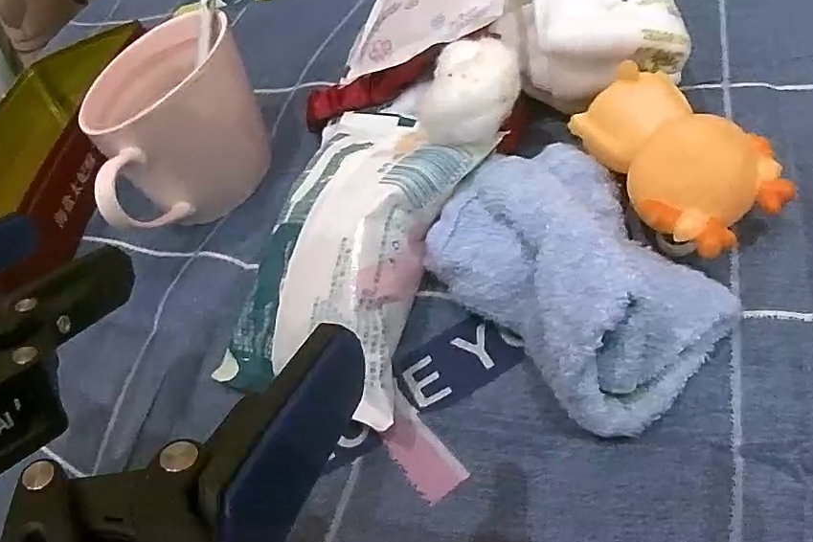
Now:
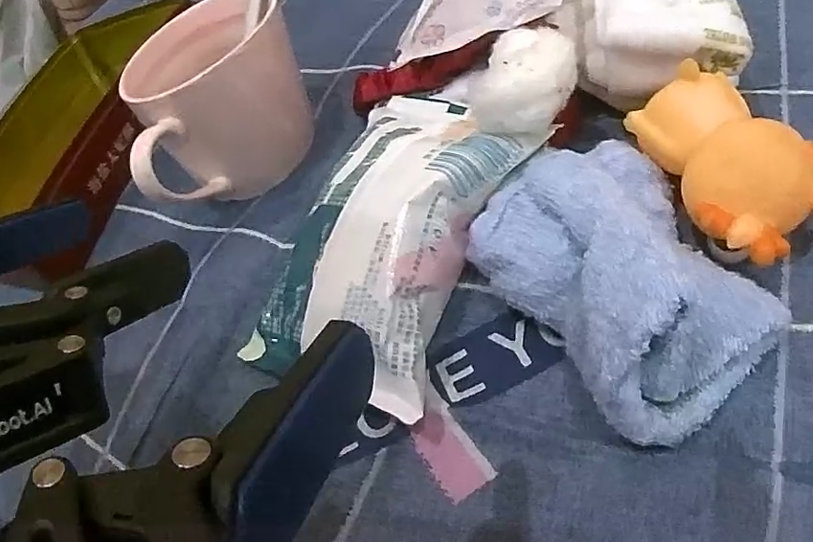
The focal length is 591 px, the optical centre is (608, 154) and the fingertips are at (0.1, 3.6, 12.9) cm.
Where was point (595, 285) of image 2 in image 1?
[548, 287]
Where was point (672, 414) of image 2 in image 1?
[632, 405]
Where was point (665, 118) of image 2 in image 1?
[607, 119]
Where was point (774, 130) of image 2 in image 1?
[716, 126]
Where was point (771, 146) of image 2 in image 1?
[713, 142]
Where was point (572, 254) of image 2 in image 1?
[525, 257]
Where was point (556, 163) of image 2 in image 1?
[505, 169]
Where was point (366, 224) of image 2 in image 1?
[326, 240]
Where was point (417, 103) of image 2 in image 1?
[369, 118]
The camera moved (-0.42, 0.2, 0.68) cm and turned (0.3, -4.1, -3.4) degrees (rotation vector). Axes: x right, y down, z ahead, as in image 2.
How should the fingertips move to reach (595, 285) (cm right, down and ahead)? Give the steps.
Match in image 1: (548, 287)
Lens distortion: too large to triangulate
Depth ≈ 17.4 cm
Right of the camera = (x − centre x) × depth ÷ focal length = (595 − 608) × 17.4 ÷ 591 = -0.4 cm
Down from the camera = (y − centre y) × depth ÷ focal length = (285 − 154) × 17.4 ÷ 591 = 3.9 cm
Offset = (right, down, depth) − fingertips = (-0.4, 3.9, 17.4) − (0.1, 3.6, 12.9) = (-0.5, 0.3, 4.5) cm
Between the fingers? no
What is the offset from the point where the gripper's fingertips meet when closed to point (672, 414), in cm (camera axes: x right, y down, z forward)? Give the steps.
Match in image 1: (632, 405)
Lens distortion: too large to triangulate
Depth ≈ 16.5 cm
Right of the camera ≈ 1.9 cm
Down from the camera ≈ 7.8 cm
Offset = (right, down, depth) − fingertips = (1.9, 7.8, 16.5) − (0.1, 3.6, 12.9) = (1.8, 4.2, 3.6) cm
Between the fingers? no
